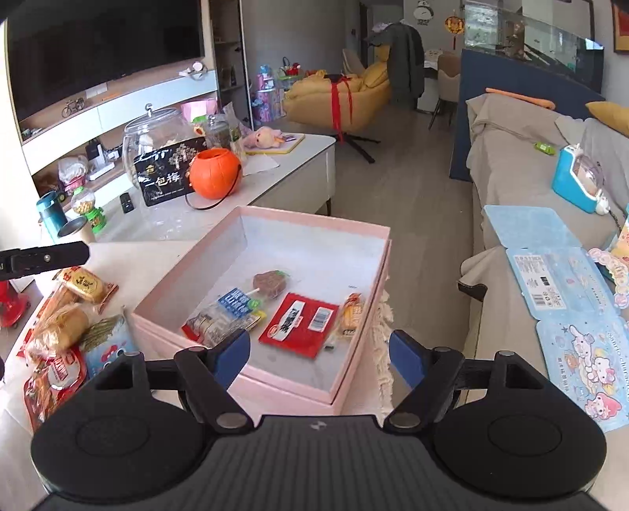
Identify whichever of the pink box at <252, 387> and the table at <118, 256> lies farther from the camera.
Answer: table
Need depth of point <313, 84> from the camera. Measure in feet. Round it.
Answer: 5
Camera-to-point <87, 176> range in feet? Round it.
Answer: 5
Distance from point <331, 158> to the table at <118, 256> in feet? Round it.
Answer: 3
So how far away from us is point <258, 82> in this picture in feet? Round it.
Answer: 9
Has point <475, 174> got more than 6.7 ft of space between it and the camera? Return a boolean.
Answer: false
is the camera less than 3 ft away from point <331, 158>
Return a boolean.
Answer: false
